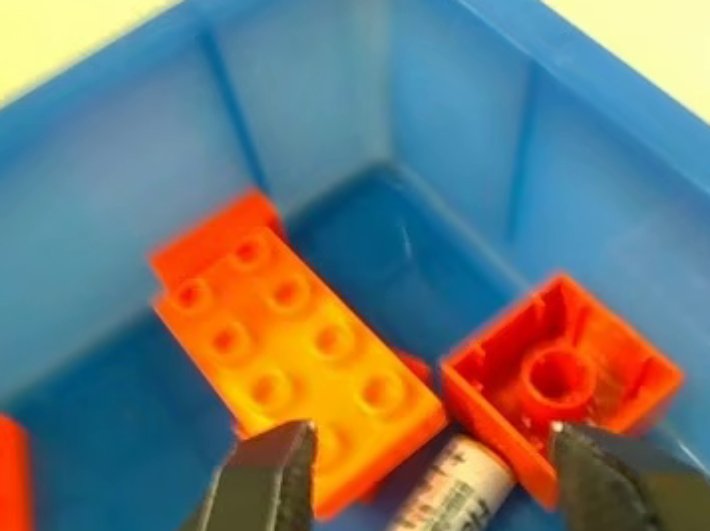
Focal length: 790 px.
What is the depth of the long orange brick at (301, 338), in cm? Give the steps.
Real size ≈ 3.2 cm
Opposite edges: (229, 407), (342, 300)
Size in the image = √((342 - 229)² + (407 - 300)²) = 156 px
Depth = focal length × real size / size in the image = 790 × 3.2 / 156 = 16.2 cm
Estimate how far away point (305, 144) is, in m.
0.189
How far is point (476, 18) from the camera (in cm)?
13.8
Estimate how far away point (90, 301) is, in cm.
18.1
